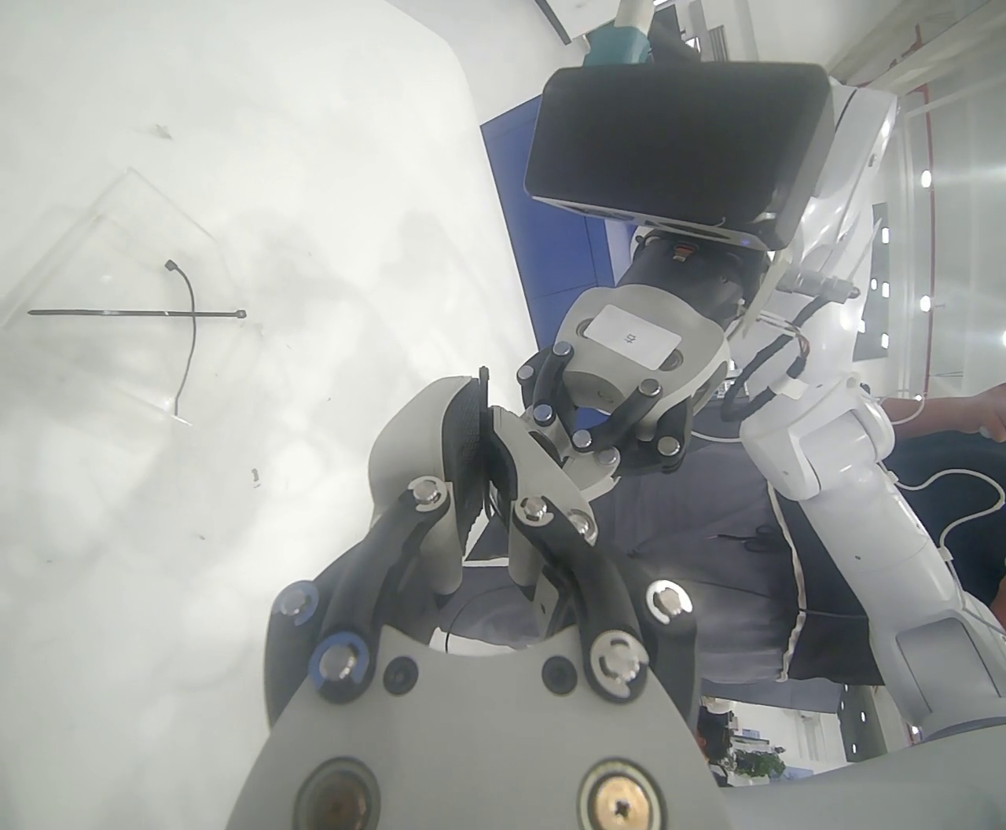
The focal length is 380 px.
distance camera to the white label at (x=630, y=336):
17 centimetres
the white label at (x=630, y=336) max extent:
4 centimetres
